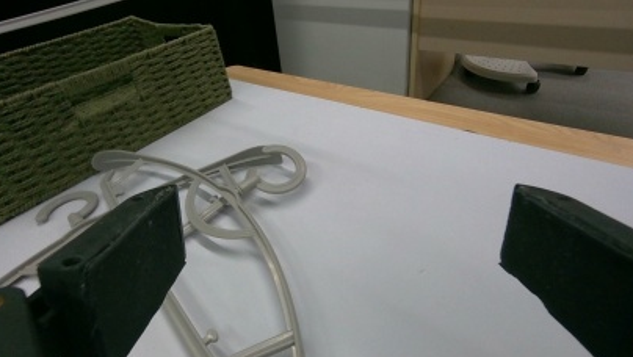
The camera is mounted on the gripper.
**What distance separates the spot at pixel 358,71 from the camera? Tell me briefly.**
Close to 1655 millimetres.

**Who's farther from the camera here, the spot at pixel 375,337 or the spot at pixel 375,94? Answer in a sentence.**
The more distant is the spot at pixel 375,94.

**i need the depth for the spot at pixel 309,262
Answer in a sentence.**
It's roughly 294 millimetres from the lens.

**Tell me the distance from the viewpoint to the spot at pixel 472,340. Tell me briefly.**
Looks like 228 millimetres.

